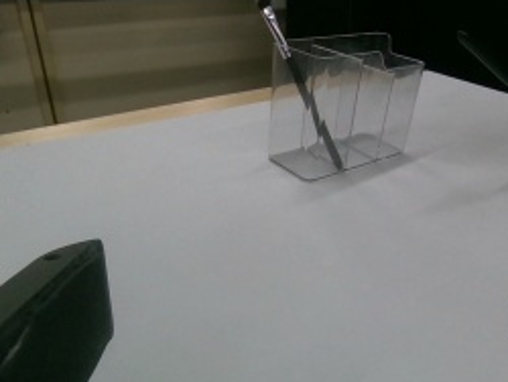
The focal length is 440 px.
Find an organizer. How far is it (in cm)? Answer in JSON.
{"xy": [362, 80], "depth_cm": 34.4}
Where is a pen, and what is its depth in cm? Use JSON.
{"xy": [326, 133], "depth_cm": 35.1}
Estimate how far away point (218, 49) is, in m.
1.673
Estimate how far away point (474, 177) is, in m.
0.392
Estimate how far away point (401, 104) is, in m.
0.387
